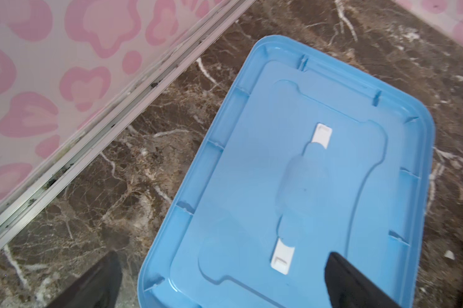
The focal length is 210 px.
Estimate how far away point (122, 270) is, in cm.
20.7
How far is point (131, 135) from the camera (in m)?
0.24
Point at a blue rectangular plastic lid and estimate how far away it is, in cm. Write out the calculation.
Location: (267, 187)
Edges: (190, 167), (416, 275)
Span in the image = sqrt((416 - 190)^2 + (275 - 167)^2) = 250 px
True span ≈ 25.3 cm
Depth = focal length * true span / span in the image = 210 * 25.3 / 250 = 21.3 cm
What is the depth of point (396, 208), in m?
0.24
